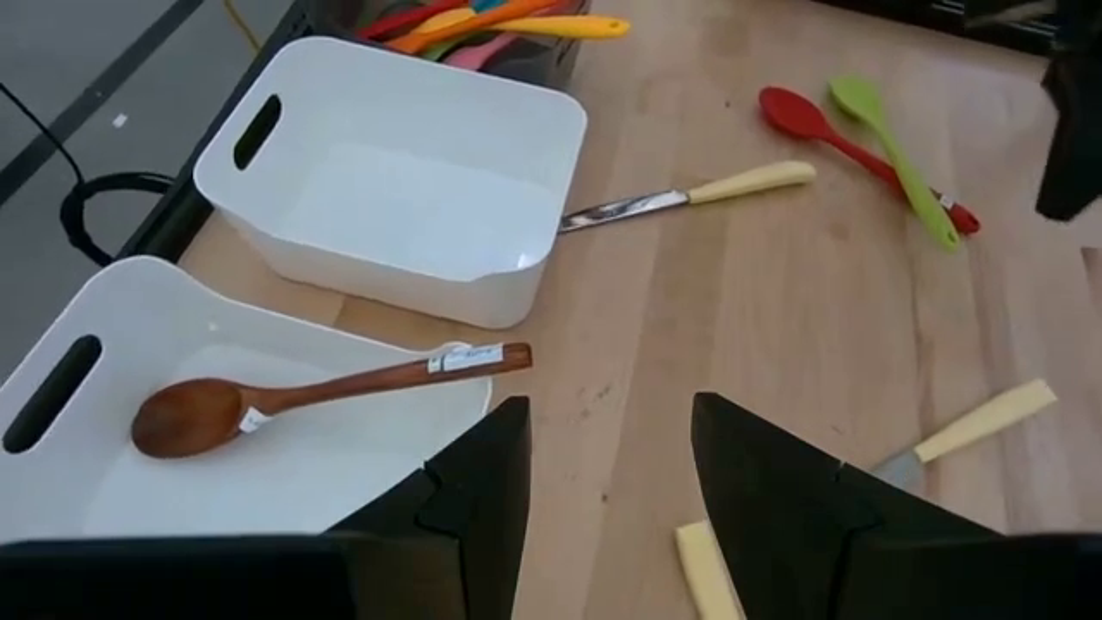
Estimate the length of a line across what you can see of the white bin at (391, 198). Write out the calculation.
True span ≈ 15.1 cm
Opposite edges: (353, 293), (412, 57)
Span in pixels = √((412 - 353)² + (293 - 57)²) = 243 px
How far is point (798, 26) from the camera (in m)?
0.539
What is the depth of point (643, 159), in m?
0.434
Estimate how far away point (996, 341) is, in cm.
38.3
